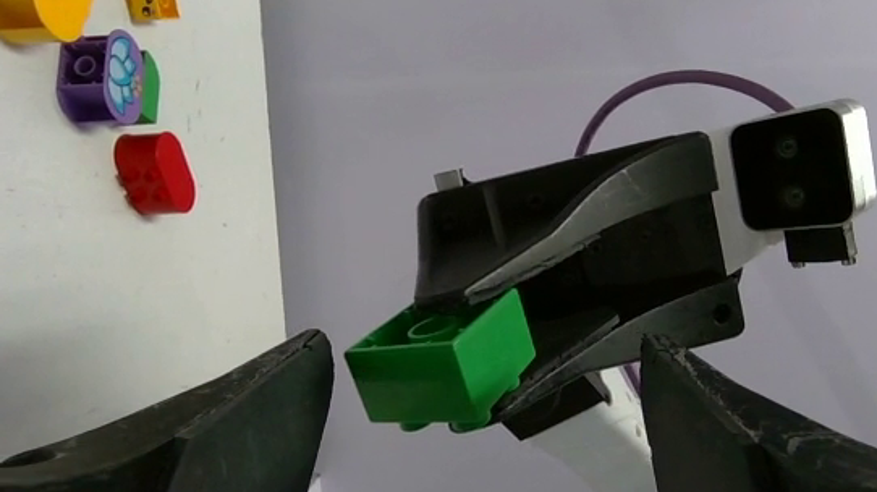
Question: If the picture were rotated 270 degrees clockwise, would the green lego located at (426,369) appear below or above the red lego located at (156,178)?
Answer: above

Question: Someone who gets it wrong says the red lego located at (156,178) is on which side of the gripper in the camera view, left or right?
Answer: right

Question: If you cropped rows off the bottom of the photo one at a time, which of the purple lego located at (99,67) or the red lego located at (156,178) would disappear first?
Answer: the red lego

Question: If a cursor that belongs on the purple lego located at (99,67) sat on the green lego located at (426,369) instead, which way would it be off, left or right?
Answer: right

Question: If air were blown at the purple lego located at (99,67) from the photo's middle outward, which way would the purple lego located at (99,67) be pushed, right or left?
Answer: left

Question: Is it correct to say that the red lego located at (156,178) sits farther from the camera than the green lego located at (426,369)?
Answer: yes

